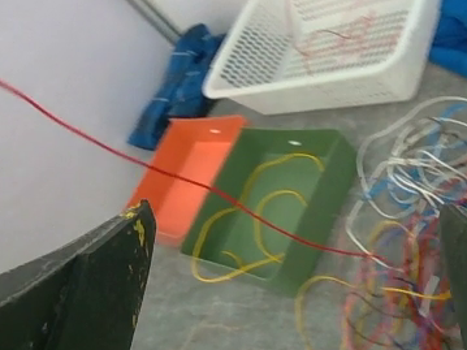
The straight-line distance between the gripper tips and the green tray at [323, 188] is 45 cm.
